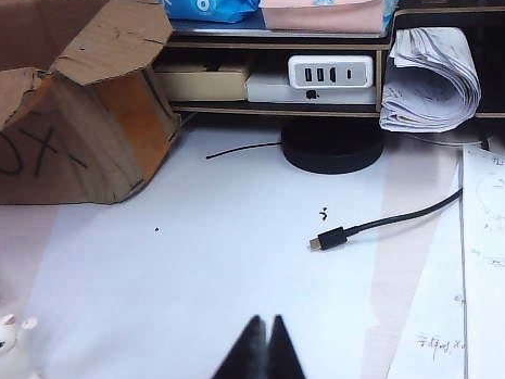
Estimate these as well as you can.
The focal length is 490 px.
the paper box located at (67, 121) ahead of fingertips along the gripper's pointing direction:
23.8 centimetres
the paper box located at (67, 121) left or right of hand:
left
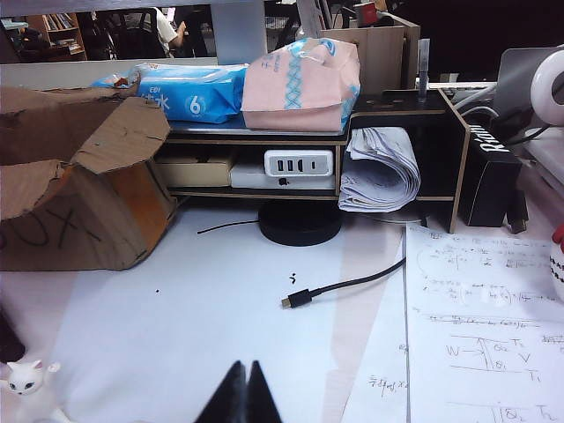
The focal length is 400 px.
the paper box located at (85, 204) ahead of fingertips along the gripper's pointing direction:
23.9 centimetres
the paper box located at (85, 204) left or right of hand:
left
